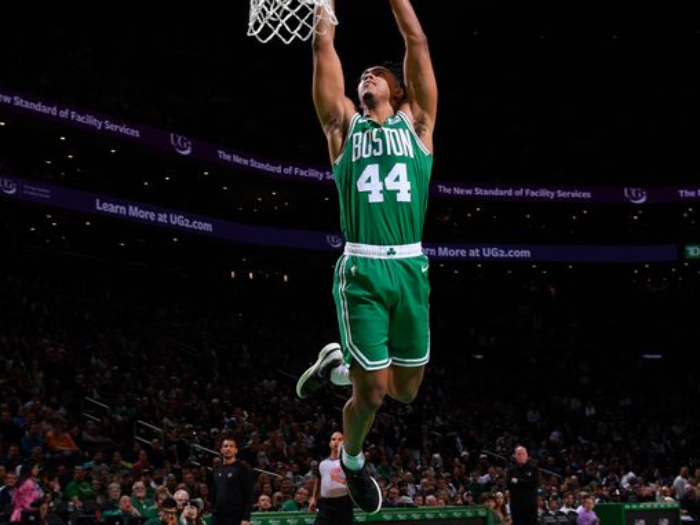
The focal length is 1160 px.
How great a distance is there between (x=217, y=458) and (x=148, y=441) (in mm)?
1408

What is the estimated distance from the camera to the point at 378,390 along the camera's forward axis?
5316 millimetres

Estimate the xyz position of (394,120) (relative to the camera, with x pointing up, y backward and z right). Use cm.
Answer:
(69, -560, 22)

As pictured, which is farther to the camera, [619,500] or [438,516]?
[619,500]

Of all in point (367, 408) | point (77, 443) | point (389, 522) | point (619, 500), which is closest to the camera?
point (367, 408)

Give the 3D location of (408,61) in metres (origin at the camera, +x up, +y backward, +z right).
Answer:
(0.98, -5.63, 0.28)

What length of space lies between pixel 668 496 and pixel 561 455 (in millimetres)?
4648

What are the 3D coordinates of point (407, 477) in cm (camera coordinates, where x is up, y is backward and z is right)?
(-370, -1996, 99)

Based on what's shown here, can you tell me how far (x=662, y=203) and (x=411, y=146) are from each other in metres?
32.5

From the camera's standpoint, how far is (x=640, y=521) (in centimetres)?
2076

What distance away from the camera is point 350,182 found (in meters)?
5.51

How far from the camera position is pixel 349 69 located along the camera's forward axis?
119 feet

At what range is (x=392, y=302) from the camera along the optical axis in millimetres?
5404

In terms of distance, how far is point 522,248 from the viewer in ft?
117

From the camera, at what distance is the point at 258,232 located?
31.0 metres

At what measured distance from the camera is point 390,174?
547cm

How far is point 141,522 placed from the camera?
13.5 meters

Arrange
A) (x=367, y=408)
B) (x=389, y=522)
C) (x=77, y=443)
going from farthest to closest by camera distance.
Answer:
1. (x=77, y=443)
2. (x=389, y=522)
3. (x=367, y=408)

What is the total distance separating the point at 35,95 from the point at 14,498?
12547mm

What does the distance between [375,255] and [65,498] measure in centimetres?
1097

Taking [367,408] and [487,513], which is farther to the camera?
[487,513]

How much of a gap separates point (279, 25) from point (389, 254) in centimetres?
164

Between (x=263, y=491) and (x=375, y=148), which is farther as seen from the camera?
(x=263, y=491)
